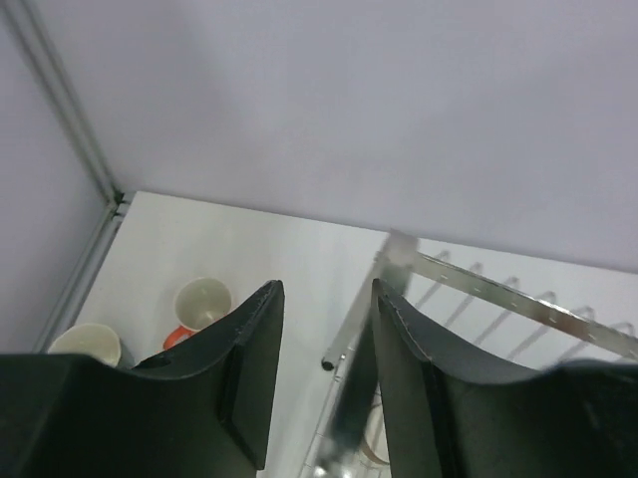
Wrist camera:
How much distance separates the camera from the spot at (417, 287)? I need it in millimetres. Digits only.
719
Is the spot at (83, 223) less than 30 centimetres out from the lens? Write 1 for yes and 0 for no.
0
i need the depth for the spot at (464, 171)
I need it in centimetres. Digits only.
63.1
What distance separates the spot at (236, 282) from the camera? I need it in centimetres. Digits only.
67.8
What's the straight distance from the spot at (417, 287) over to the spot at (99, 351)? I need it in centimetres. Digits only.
51.8
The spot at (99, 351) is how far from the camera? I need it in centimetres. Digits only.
51.3
